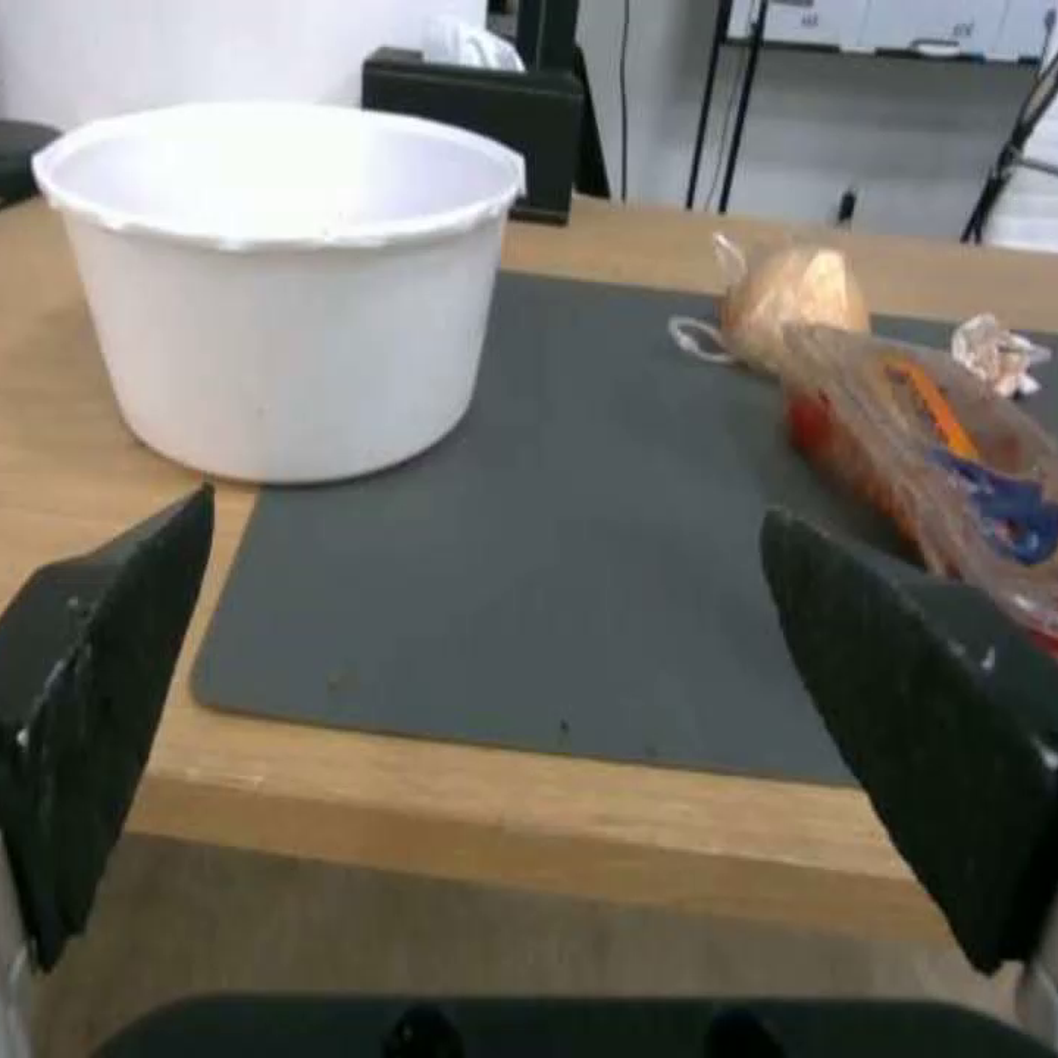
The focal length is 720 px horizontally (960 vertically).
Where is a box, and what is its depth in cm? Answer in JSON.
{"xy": [961, 484], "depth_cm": 29.2}
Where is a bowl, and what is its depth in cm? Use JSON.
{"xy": [285, 279], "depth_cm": 26.2}
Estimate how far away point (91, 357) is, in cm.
40.4
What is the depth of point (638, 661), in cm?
25.6
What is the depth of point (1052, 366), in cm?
50.3
